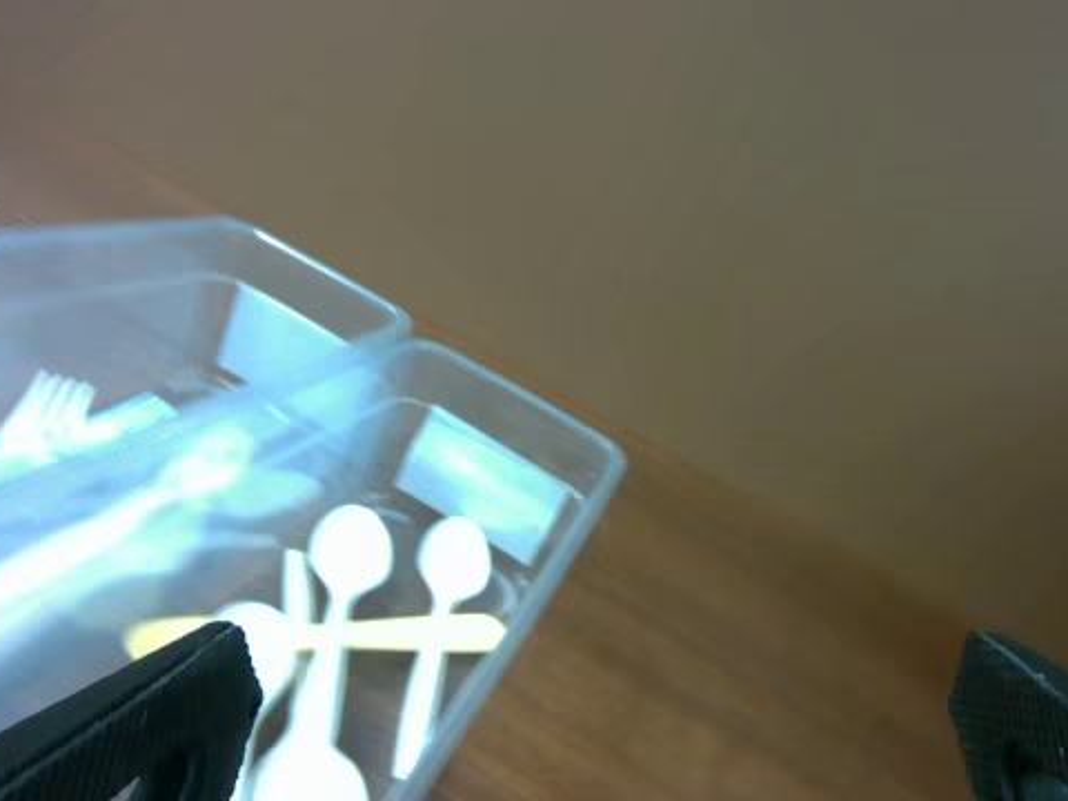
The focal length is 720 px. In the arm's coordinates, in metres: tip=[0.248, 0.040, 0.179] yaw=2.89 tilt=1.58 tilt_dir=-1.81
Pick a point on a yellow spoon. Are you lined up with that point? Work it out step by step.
Yellow spoon: pixel (468, 633)
Where the gripper would land if lowered straight down: below the image
Offset right in the image ≈ 0.010 m
Offset up in the image ≈ 0.191 m
Image right, in the arm's axes = (cos(yaw), sin(yaw)) = (cos(2.89), sin(2.89)) = (-0.969, 0.249)
Image up, in the arm's axes = (-sin(yaw), cos(yaw)) = (-0.249, -0.969)
Move = offset right × image right + offset up × image up = 0.010 × (-0.969, 0.249) + 0.191 × (-0.249, -0.969) = (-0.057, -0.183) m
Goal = tip + move = (0.248, 0.040) + (-0.057, -0.183) = (0.191, -0.143) m
Length of the move = √((-0.057)² + (-0.183)²) = 0.192 m
Lined up (within 0.02 m)? 0.192 ≥ 0.02, so no
